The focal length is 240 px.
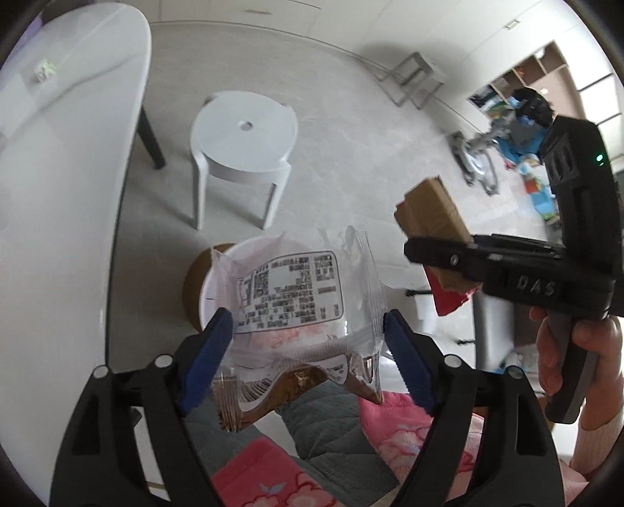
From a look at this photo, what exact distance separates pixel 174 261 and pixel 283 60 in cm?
138.9

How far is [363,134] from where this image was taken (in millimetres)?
1254

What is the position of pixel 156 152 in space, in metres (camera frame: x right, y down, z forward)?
(-0.569, -0.386, 0.718)

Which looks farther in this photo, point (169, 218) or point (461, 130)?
point (461, 130)

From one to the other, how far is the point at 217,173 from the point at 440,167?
1.592 m

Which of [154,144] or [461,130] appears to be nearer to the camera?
[154,144]

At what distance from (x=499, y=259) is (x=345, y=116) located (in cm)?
141.3

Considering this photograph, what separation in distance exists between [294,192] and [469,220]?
53.79 inches

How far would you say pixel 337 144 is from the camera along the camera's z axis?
3.824 ft

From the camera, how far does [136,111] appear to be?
0.151 m

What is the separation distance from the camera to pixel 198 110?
93.3 centimetres

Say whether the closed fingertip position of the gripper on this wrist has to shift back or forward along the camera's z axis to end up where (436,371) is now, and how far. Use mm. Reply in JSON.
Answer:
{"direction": "back", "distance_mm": 61}

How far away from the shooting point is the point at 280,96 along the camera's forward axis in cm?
110.9

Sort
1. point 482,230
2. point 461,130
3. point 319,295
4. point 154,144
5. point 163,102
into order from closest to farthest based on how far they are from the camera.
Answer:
point 319,295, point 154,144, point 163,102, point 482,230, point 461,130

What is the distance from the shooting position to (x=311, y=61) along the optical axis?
4.132ft

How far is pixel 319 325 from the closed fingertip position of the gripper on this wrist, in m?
0.020

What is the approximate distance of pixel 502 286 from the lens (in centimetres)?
8.4

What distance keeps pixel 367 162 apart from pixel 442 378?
4.268 feet

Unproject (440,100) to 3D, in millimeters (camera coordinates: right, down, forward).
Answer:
(1315, -1518, 1737)

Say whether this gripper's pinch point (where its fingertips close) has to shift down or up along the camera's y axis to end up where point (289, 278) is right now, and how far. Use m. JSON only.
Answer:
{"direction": "up", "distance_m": 0.023}

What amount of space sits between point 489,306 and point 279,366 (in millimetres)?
984

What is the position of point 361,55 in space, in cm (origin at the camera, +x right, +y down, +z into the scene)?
(43.2, -160.3, 139.8)

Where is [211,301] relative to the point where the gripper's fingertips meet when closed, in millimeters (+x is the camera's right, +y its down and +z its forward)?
(-170, 47, 266)

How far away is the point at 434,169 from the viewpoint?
4.735 ft

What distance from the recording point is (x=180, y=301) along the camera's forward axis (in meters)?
0.785

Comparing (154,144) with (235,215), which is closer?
(154,144)

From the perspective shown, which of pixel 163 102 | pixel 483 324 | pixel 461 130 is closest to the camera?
pixel 483 324
